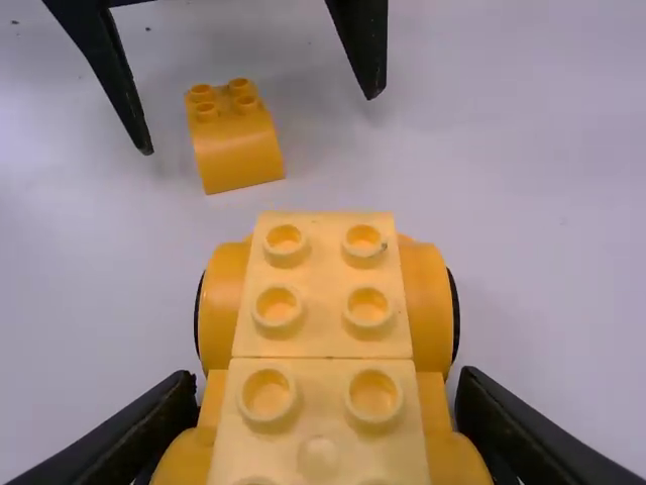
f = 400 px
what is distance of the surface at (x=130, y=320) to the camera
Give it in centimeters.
12.1cm
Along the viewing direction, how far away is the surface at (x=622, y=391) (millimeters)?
103mm
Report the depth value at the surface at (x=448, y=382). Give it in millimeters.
105mm
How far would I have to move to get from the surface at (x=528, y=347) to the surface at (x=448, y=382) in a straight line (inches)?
1.1in
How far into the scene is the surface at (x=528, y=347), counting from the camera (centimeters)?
11.2cm
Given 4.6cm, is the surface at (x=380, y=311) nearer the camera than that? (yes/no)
No
